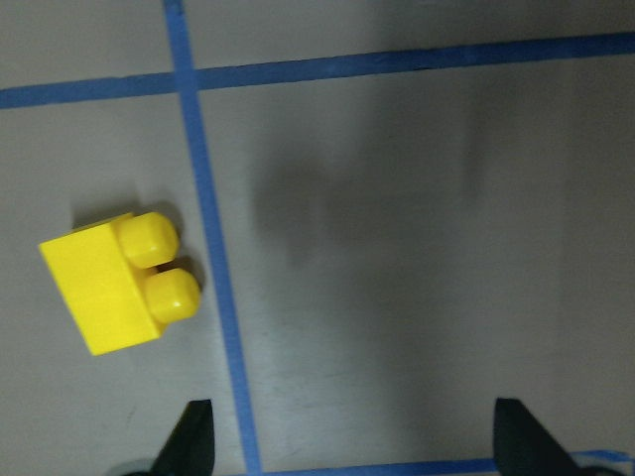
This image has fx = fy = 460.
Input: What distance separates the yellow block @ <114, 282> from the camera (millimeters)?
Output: Approximately 210 millimeters.
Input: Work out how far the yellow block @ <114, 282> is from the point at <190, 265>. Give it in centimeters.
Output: Approximately 4.1 centimeters.
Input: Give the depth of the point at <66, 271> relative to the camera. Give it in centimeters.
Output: Approximately 21.0 centimeters.
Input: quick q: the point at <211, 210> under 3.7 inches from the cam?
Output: No.
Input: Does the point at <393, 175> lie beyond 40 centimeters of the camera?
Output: No.
